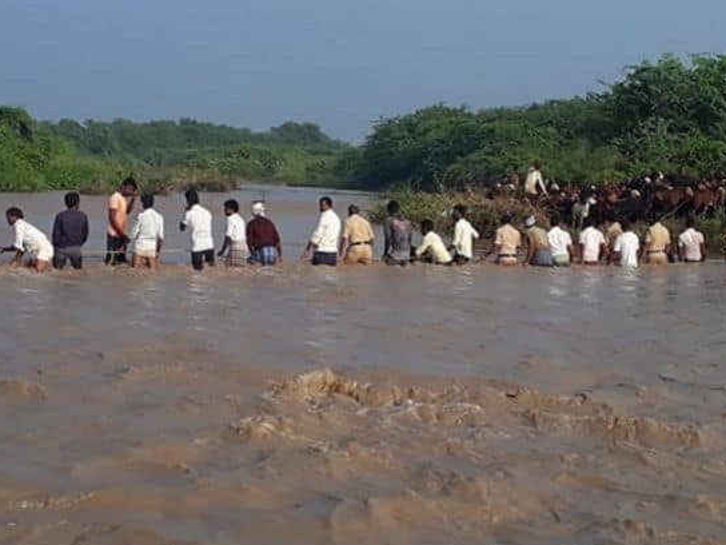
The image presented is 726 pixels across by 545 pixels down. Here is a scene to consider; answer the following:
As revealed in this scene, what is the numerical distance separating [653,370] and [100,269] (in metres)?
8.31

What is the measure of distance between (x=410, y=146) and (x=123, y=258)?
133 feet

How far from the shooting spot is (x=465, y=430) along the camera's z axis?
6007 mm

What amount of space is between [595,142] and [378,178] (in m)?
25.0

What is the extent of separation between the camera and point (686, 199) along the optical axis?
24.0m

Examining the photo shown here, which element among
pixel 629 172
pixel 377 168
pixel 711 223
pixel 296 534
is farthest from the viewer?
pixel 377 168

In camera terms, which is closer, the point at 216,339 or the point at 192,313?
the point at 216,339

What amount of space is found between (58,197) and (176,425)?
3630 cm

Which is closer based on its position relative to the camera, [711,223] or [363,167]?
[711,223]

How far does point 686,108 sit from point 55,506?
99.9 feet

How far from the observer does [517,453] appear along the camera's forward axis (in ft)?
18.4

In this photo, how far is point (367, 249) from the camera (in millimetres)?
17097

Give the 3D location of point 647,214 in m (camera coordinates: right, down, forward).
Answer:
(5.53, -1.13, 23.86)

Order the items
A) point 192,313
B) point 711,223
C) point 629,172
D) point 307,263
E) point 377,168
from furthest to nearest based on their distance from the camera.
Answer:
1. point 377,168
2. point 629,172
3. point 711,223
4. point 307,263
5. point 192,313

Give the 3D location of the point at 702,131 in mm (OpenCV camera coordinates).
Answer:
(8922, -3701, 32378)

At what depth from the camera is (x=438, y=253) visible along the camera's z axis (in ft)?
56.8

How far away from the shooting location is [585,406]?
6.73m

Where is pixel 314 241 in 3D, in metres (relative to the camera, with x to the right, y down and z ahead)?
(-0.65, -0.42, 16.30)

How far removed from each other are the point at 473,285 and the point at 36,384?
27.1 feet

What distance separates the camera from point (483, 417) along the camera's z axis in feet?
20.8

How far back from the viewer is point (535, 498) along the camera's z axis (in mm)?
4954

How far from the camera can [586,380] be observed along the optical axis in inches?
302
